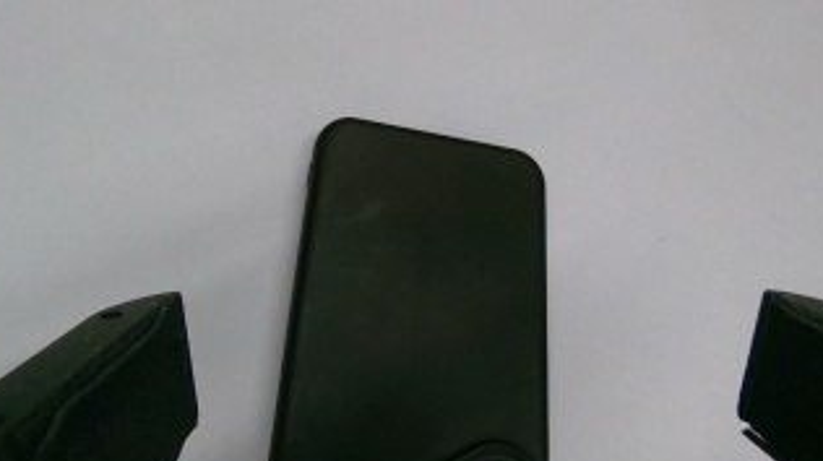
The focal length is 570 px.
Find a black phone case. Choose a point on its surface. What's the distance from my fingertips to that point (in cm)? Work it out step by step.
Where the fingertips would meet: pixel (480, 350), depth ≈ 11.4 cm
Black phone case: pixel (415, 360), depth ≈ 16.3 cm
Forward = object depth − fingertip depth = 16.3 − 11.4 = 4.9 cm
Right of the fingertips ≈ -1.5 cm
Down from the fingertips ≈ 0.6 cm
Total distance = √(forward² + right² + down²) = √(4.9² + (-1.5)² + 0.6²) = 5.2 cm
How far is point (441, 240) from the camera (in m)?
0.18
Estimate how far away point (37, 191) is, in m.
0.16
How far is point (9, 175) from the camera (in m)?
0.16
